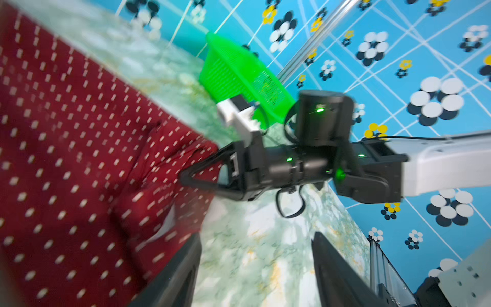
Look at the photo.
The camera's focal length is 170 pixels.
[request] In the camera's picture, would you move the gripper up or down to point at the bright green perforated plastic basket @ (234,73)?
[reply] up
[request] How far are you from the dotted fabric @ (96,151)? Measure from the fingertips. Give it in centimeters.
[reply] 19.3 cm
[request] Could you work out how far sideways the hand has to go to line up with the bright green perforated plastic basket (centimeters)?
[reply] 4.1 cm left
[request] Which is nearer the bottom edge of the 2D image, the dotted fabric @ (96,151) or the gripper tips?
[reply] the gripper tips
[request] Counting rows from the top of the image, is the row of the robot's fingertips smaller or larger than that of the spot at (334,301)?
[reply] smaller
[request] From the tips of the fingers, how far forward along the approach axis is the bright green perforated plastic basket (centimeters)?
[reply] 35.1 cm
